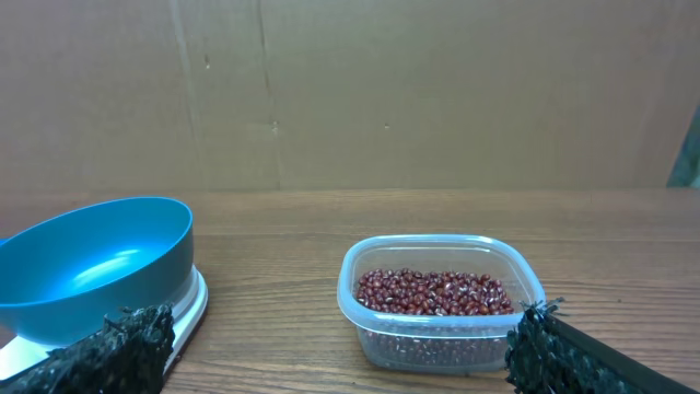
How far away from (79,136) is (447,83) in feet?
2.17

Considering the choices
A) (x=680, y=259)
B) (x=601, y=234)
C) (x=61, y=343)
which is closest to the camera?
(x=61, y=343)

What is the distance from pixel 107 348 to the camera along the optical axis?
0.07 m

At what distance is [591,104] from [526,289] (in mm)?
424

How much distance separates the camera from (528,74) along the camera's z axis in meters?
0.54

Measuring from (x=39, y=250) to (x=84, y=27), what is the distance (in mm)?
421

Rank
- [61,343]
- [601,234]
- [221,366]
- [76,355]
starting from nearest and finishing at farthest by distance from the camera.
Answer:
[76,355]
[61,343]
[221,366]
[601,234]

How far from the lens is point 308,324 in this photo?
34.7 cm

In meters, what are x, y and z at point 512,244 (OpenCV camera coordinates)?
(0.213, 0.063, 0.456)

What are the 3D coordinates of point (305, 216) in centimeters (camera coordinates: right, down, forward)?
(-6.4, 3.2, 55.5)

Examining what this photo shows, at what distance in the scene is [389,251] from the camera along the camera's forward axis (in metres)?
0.34

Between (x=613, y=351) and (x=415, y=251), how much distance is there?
0.907 feet

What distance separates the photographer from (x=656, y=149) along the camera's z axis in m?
0.57

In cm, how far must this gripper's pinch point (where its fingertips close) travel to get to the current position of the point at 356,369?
23.2

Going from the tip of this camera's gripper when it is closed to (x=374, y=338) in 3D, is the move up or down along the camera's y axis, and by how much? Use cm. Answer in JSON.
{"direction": "down", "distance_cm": 7.5}

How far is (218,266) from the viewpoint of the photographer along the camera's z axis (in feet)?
1.45

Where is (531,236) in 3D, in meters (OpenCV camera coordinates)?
(0.245, 0.055, 0.470)

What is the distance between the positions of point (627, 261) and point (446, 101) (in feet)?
1.06

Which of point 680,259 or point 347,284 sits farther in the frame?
point 680,259

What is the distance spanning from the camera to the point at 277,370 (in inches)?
11.84

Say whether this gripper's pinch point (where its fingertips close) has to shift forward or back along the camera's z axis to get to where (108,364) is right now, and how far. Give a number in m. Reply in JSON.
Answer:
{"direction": "back", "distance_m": 0.025}

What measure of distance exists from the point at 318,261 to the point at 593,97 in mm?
492

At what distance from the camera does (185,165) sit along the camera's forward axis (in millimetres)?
655

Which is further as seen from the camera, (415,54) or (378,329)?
(415,54)

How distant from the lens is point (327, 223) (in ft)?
1.74

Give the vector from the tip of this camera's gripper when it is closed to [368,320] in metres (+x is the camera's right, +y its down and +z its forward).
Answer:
(0.015, 0.055, 0.160)

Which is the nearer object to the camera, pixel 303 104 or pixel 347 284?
pixel 347 284
